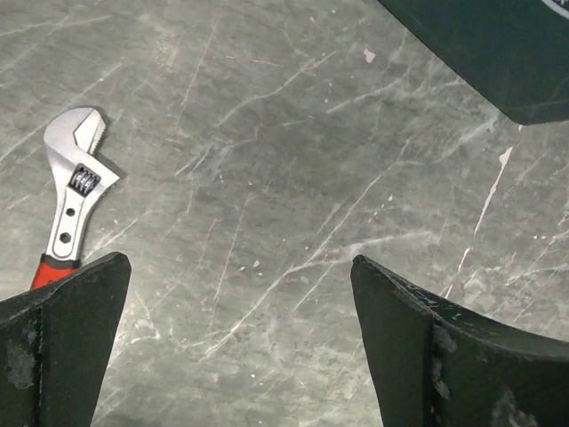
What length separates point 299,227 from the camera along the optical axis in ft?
1.161

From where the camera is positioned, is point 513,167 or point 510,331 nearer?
point 510,331

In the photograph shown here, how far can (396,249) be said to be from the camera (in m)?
0.380

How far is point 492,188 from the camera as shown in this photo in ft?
1.336

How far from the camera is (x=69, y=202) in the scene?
29.3 centimetres

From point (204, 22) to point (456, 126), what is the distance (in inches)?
10.30

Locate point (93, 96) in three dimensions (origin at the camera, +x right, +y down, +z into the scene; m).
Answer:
(-0.158, -0.097, 0.305)

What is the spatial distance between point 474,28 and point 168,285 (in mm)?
328

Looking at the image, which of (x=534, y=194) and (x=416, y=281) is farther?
(x=534, y=194)

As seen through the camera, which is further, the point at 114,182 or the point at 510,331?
the point at 114,182

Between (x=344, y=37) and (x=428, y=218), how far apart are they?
19.0 centimetres

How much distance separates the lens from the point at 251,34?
0.338 m

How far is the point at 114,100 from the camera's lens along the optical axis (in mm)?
309

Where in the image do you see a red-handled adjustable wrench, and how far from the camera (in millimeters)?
(73, 191), 293 millimeters

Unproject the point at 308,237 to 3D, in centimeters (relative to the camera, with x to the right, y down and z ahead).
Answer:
(2.2, 2.2, 35.6)

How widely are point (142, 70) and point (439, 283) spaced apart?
0.342 metres

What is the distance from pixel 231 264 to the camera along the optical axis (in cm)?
33.8

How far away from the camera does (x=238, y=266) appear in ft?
1.115
